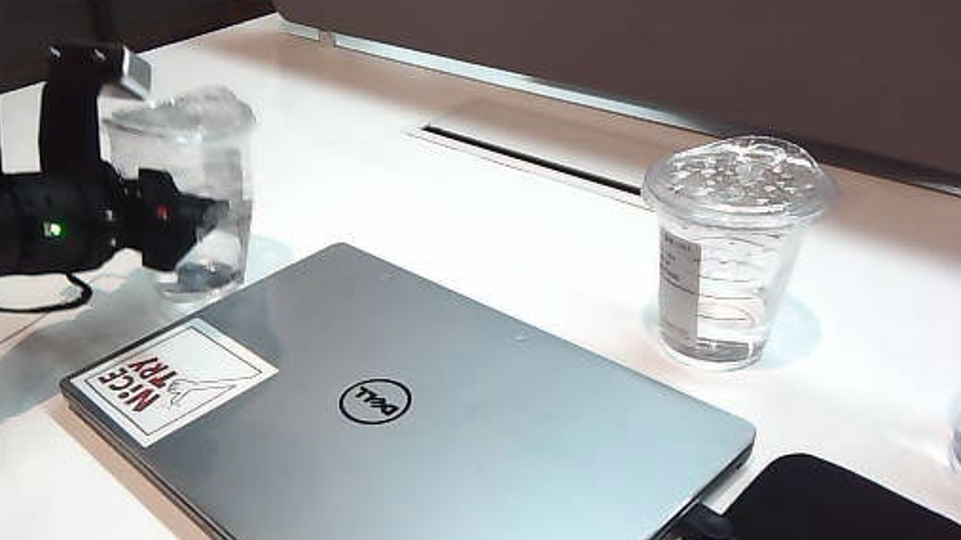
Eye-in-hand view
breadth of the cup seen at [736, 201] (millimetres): 79
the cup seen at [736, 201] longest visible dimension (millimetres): 126
